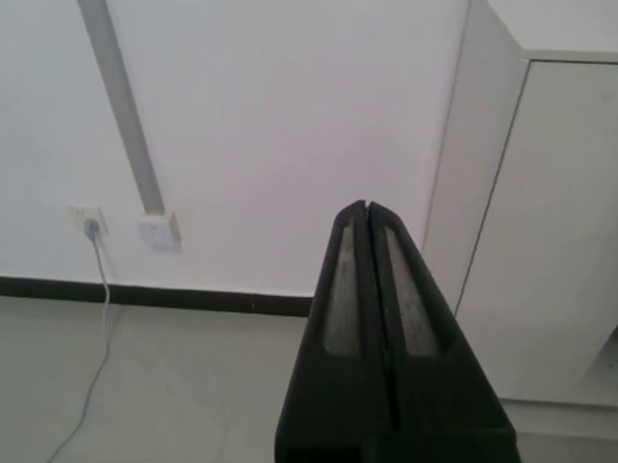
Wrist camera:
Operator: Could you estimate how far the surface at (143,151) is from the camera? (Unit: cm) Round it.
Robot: Close to 84 cm.
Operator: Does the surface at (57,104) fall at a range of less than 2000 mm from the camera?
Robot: yes
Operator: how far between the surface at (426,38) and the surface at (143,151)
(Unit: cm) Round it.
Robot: I'd say 53 cm.
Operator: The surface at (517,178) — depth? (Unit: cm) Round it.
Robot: Somewhere near 48 cm.
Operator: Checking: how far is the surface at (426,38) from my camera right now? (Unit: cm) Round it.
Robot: Approximately 67 cm.
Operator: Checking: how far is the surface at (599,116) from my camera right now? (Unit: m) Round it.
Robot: Around 0.43 m.
